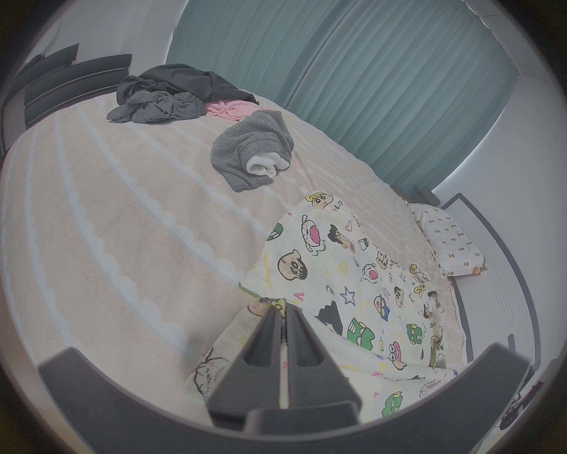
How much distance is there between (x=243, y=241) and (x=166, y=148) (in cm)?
21.8

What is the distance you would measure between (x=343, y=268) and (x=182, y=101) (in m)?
0.513

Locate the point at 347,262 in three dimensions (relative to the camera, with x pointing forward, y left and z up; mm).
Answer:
(221, -100, -54)

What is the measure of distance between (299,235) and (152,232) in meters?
0.183

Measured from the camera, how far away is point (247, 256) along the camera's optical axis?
0.168 metres

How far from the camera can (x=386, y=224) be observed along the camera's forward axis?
45.8 centimetres

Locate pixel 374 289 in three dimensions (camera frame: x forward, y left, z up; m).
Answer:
(0.218, -0.151, -0.102)

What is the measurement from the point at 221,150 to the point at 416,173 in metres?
1.812

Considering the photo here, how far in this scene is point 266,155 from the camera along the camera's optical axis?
9.20 inches

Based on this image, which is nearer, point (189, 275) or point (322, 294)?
point (189, 275)

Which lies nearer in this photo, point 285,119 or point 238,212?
point 238,212

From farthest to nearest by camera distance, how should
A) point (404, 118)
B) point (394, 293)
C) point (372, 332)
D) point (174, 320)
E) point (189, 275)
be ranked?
1. point (404, 118)
2. point (394, 293)
3. point (372, 332)
4. point (189, 275)
5. point (174, 320)

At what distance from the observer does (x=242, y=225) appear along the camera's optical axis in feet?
0.627

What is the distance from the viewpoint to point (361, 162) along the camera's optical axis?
960mm

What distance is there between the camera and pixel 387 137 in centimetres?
108.5

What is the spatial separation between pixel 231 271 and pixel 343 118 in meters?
1.499

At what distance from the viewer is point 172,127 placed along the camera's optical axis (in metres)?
0.249

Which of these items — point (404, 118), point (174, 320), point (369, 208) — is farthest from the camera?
point (404, 118)

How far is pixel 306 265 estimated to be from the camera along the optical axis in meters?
0.190

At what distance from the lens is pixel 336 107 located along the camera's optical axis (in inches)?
41.76

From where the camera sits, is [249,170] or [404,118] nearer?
[249,170]

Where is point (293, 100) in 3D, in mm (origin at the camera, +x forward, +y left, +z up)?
(1109, -95, 1112)

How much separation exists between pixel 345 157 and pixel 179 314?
979mm
